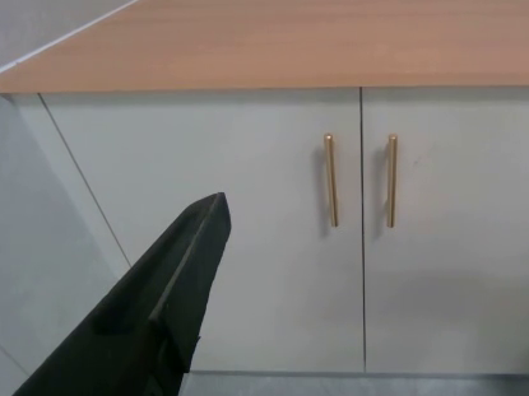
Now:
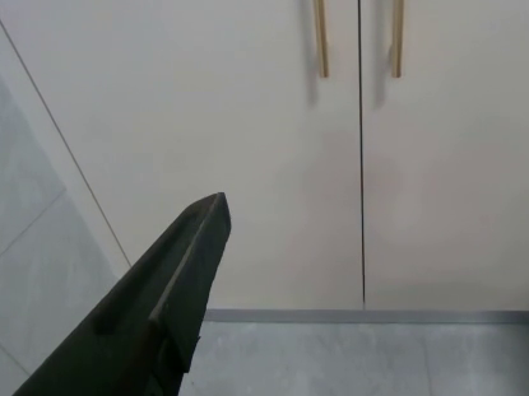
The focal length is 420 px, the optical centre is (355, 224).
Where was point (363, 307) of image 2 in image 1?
[363, 369]
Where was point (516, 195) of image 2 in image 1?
[489, 296]
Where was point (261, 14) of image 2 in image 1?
[286, 183]
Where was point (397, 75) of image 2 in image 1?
[391, 225]
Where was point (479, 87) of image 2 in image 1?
[456, 227]
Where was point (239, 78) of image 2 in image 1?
[266, 220]
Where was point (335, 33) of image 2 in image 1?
[343, 194]
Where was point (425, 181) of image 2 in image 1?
[414, 286]
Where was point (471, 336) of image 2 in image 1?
[457, 390]
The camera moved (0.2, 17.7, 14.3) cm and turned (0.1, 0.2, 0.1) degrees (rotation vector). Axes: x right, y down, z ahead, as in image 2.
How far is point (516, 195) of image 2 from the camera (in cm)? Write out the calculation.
Match in image 1: (489, 296)
Lens distortion: small
Without the rotation = (489, 296) rotated by (-0.1, -0.2, -0.1) degrees = (488, 296)
Disparity in y = 296 - 195 = 101 px
Pixels from centre = 296 - 224 = 72 px
Depth = (focal length × move down - pixels from centre × move ahead) / disparity = (420 × 17.7 - 72 × 14.3) / 101 = (7434 - 1029.6) / 101 = 6404.4 / 101 = 63.4 cm
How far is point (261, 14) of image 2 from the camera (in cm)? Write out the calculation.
Match in image 1: (286, 183)
Lens distortion: small
Without the rotation = (286, 183) rotated by (-0.1, -0.2, -0.1) degrees = (284, 184)
Disparity in y = 184 - 14 = 170 px
Pixels from centre = 184 - 224 = -40 px
Depth = (focal length × move down - pixels from centre × move ahead) / disparity = (420 × 17.7 - (-40) × 14.3) / 170 = (7434 - (-572)) / 170 = 8006 / 170 = 47.1 cm
